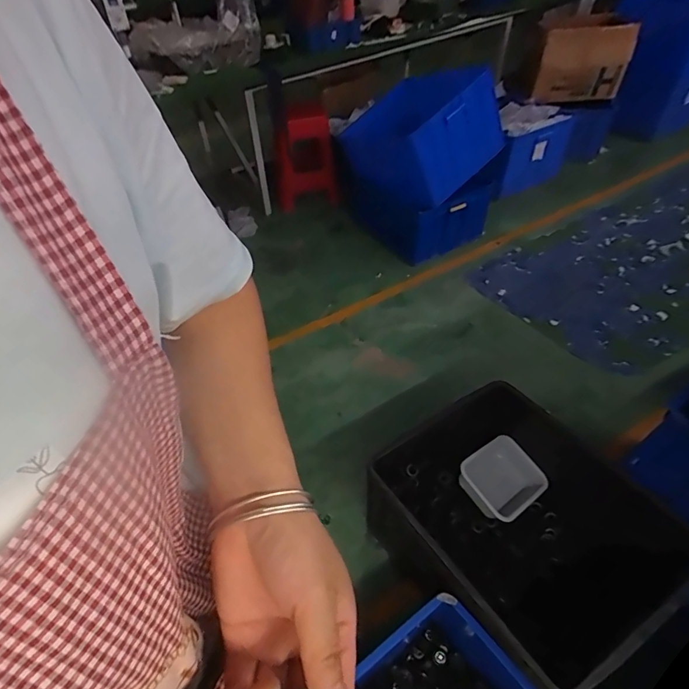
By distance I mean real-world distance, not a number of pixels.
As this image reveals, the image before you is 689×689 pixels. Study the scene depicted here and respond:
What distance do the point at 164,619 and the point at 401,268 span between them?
82.29 inches

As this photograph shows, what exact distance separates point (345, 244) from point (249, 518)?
218.6cm

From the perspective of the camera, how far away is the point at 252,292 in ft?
1.107

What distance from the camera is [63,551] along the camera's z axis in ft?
0.411

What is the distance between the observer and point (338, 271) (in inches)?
91.07

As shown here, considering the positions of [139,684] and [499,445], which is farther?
[499,445]

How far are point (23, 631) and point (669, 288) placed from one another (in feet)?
7.305

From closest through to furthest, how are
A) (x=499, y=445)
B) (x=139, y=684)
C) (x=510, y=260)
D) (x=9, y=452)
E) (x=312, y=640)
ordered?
(x=9, y=452), (x=139, y=684), (x=312, y=640), (x=499, y=445), (x=510, y=260)

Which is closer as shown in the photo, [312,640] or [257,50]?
[312,640]

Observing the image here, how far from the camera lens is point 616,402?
151.9 cm

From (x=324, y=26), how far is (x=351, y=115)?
1.579 ft

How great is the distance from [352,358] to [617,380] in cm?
95.7

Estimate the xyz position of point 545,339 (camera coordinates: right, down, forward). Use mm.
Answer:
(777, -8, 1790)

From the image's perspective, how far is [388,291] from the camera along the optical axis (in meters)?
2.100

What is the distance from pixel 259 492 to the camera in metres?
0.231

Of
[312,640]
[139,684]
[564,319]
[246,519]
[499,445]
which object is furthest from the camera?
[564,319]

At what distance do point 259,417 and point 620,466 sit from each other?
1031mm

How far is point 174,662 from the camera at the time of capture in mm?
172

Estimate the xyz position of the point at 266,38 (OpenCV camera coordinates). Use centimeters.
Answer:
(-37.6, -140.2, 213.3)

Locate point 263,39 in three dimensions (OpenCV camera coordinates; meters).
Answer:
(-0.391, -1.402, 2.140)

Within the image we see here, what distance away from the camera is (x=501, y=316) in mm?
1884

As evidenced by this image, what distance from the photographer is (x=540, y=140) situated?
2.379 m

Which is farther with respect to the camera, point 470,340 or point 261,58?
point 261,58
